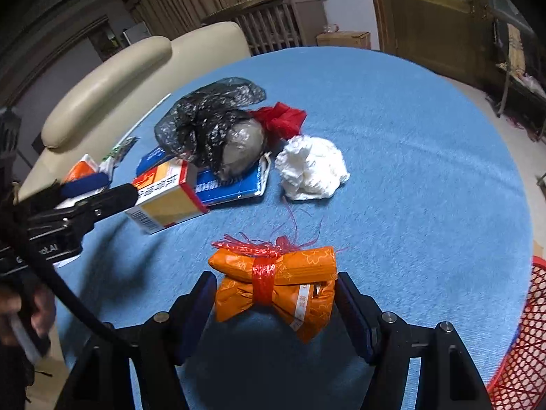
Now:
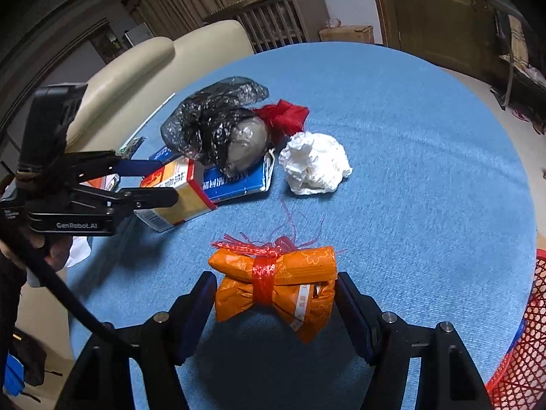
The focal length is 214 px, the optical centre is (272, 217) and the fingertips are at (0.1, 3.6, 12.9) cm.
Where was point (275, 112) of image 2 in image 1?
[272, 114]
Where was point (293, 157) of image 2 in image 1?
[289, 161]
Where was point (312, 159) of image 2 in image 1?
[310, 164]
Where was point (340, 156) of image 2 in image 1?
[338, 161]
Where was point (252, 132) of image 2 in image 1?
[248, 134]
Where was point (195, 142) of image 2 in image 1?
[189, 143]
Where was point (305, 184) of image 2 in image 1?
[301, 189]
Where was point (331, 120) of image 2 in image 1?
[329, 124]
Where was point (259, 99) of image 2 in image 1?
[256, 101]
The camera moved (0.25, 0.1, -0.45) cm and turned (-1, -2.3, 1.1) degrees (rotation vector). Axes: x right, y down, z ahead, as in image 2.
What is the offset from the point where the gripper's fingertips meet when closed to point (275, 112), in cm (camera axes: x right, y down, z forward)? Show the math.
Match in image 1: (272, 114)
Lens distortion: small
With the camera's turn undone = (272, 114) rotated by (1, 2.3, -1.1) degrees = (279, 109)
Parallax in x = 279 - 275 = 4 px, too small to triangulate
Estimated depth: about 17.5 cm
Right of the camera: about 0.3 cm
Down from the camera: about -9.4 cm
Offset = (right, down, depth) - fingertips = (0.3, -9.4, 17.5) - (0.1, 3.6, 12.9) = (0.2, -13.0, 4.6) cm
If I closed now, would that point be between the fingertips? no
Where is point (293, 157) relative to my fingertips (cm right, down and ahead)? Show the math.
Match in image 1: (289, 161)
Lens distortion: small
With the camera's turn undone = (289, 161) rotated by (1, 2.3, -1.1) degrees = (297, 156)
Parallax in x = 297 - 293 = 4 px, too small to triangulate
Estimated depth: about 14.8 cm
Right of the camera = (x - centre x) * depth / focal length = (293 - 272) * 14.8 / 214 = 1.5 cm
Down from the camera = (y - centre y) * depth / focal length = (157 - 217) * 14.8 / 214 = -4.1 cm
Offset = (right, down, depth) - fingertips = (1.5, -4.1, 14.8) - (0.1, 3.6, 12.9) = (1.4, -7.7, 1.9) cm
If I closed now, would that point be between the fingertips? no
